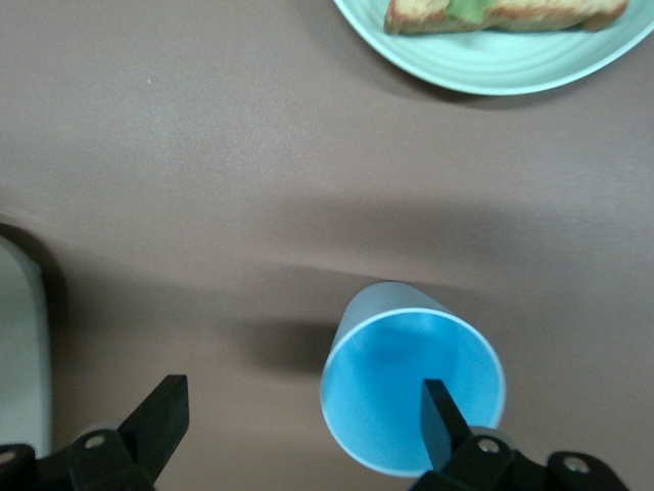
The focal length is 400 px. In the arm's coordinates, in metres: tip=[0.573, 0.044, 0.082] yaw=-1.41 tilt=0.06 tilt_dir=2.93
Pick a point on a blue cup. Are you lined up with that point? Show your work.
Blue cup: at (399, 338)
Going straight down, the gripper lands at: (316, 330)
Error right in the picture ~ 0.051 m
Error up in the picture ~ -0.005 m
Picture right, in the arm's axes = (cos(yaw), sin(yaw)) = (cos(-1.41), sin(-1.41)) = (0.160, -0.987)
Picture up, in the arm's axes = (-sin(yaw), cos(yaw)) = (0.987, 0.160)
Move = error right * picture right + error up * picture up = 0.051 * (0.160, -0.987) + (-0.005) * (0.987, 0.160) = (0.003, -0.051) m
Target = tip + move = (0.573, 0.044) + (0.003, -0.051) = (0.576, -0.007) m
Length of the move = sqrt(0.003**2 + (-0.051)**2) = 0.051 m
Lined up (within 0.02 m)? 0.051 >= 0.02, so no
